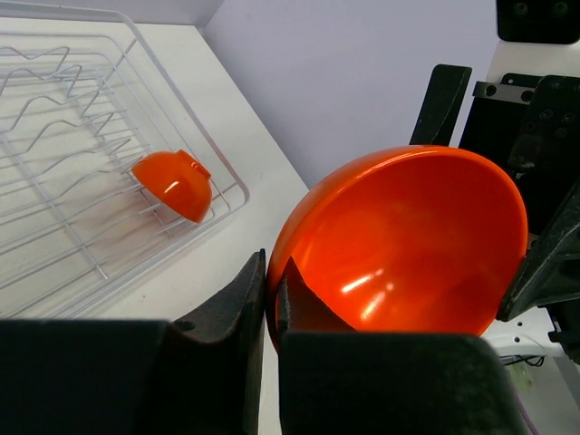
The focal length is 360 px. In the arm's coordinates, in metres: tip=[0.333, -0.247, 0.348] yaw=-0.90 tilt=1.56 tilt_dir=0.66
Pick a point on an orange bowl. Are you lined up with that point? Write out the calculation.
Orange bowl: pixel (408, 240)
Going straight down, the gripper lands at: (52, 393)
Gap right in the image ≈ 0.064 m
Gap up in the image ≈ 0.027 m
Image right, in the arm's axes = (cos(yaw), sin(yaw)) = (cos(-0.90), sin(-0.90)) = (0.622, -0.783)
Image up, in the arm's axes = (-sin(yaw), cos(yaw)) = (0.783, 0.622)
Move = gap right × image right + gap up × image up = 0.064 × (0.622, -0.783) + 0.027 × (0.783, 0.622) = (0.061, -0.033) m
Target = tip + move = (0.333, -0.247) + (0.061, -0.033) = (0.394, -0.280) m
Distance to move = √(0.061² + (-0.033)²) = 0.069 m
Lined up (within 0.02 m)? 0.069 ≥ 0.02, so no
